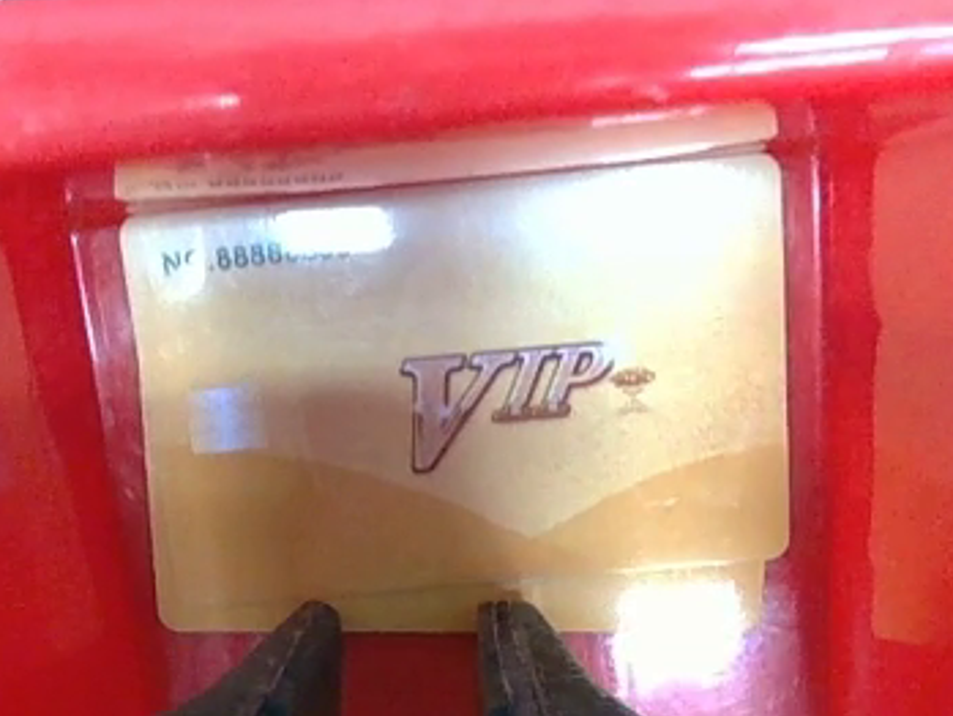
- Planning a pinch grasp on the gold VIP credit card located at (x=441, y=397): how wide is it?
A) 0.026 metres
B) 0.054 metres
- B
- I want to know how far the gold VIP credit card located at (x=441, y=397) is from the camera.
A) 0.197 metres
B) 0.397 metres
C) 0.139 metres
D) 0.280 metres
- C
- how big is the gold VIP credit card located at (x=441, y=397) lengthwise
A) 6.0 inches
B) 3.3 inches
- B
